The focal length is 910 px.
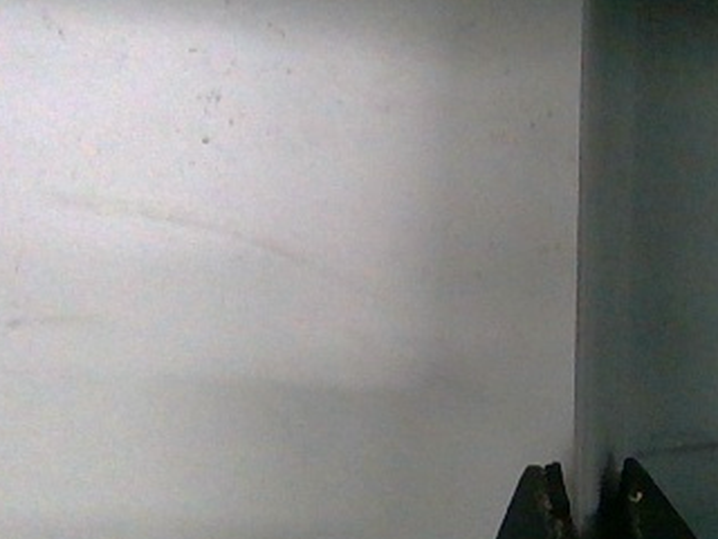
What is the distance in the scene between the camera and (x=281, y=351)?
0.108m

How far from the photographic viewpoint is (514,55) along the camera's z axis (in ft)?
0.372

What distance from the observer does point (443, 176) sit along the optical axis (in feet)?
0.367

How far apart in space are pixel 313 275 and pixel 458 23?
37mm

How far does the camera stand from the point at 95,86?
11.6cm

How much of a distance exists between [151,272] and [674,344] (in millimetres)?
61

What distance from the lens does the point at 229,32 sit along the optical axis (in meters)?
0.116

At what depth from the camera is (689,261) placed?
10.4 centimetres

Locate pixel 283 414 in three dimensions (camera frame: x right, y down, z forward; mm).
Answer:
(-8, 17, 106)

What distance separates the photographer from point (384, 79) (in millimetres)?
115

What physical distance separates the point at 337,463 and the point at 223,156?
39mm

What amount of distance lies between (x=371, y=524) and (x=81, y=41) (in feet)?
0.221

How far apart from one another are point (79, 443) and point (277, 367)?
23 millimetres

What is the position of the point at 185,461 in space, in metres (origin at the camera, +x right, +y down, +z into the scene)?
(-0.019, 0.022, 0.106)

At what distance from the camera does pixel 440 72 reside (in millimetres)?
114

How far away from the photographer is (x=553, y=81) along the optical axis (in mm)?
112

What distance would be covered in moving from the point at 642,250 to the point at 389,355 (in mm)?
33

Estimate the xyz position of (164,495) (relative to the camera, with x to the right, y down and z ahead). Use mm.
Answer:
(-21, 25, 105)
